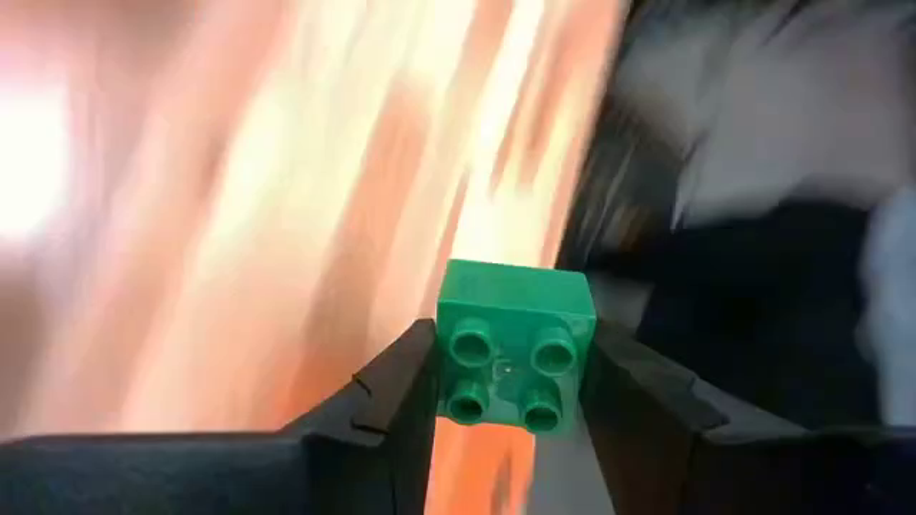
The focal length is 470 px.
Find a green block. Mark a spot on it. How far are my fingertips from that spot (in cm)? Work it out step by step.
Where the fingertips would meet: pixel (505, 343), depth ≈ 11.0 cm
Green block: pixel (513, 309), depth ≈ 9.4 cm
Ahead = object depth − fingertip depth = 9.4 − 11.0 = -1.6 cm
Right of the fingertips ≈ 0.0 cm
Down from the fingertips ≈ -0.9 cm
Distance = √(ahead² + right² + down²) = √((-1.6)² + 0.0² + (-0.9)²) = 1.8 cm
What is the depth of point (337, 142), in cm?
35.8
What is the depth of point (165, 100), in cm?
29.1
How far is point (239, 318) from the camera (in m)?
0.318
